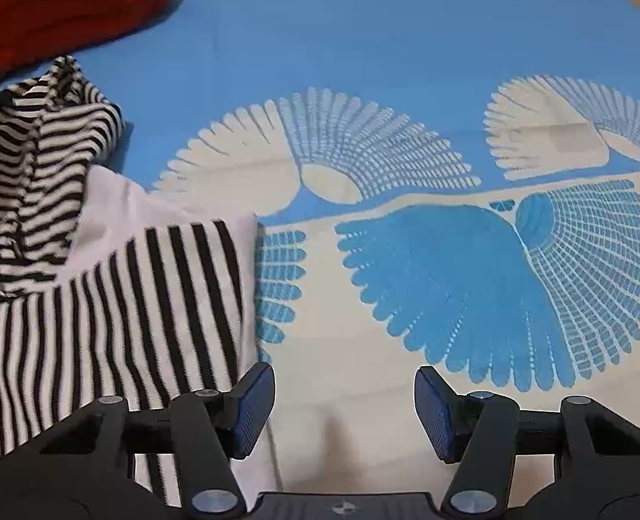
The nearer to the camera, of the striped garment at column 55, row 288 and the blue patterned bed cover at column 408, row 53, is the striped garment.
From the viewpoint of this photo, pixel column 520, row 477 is 19.2 cm away.
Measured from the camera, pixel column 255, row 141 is 36.9 cm away.
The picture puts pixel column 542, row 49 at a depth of 43.7 cm.
